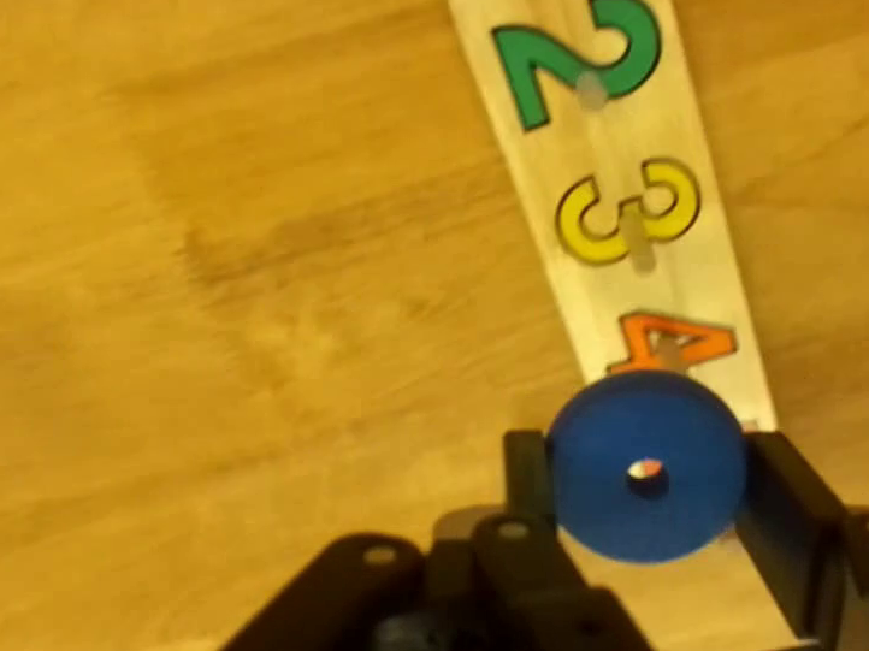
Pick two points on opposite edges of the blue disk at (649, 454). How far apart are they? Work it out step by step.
Actual size ≈ 3.5 cm
Edges: (643, 371), (657, 562)
Size in pixels = √((657 - 643)² + (562 - 371)²) = 192 px
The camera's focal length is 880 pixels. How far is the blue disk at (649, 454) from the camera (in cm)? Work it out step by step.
Depth = focal length × actual size / size in pixels = 880 × 3.5 / 192 = 16.0 cm
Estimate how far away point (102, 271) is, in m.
0.28
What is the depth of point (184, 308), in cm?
28.3
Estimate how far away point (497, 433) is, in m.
0.30
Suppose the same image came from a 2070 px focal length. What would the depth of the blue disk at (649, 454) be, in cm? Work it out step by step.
Depth = focal length × actual size / size in pixels = 2070 × 3.5 / 192 = 37.7 cm
